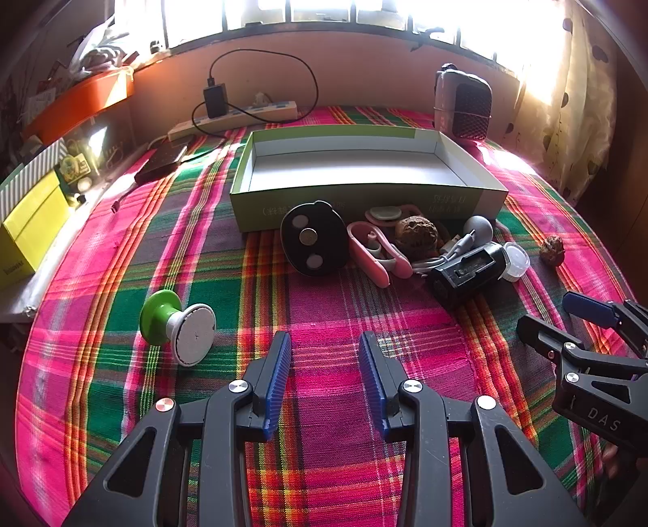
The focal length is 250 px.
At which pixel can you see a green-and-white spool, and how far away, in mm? (178,326), 97 millimeters
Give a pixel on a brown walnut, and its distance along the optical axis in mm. (417,232), 148 millimeters
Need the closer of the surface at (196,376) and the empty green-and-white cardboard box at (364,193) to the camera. surface at (196,376)
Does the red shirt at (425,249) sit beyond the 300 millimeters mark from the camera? not in the image
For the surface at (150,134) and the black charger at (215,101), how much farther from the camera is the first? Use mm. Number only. 81
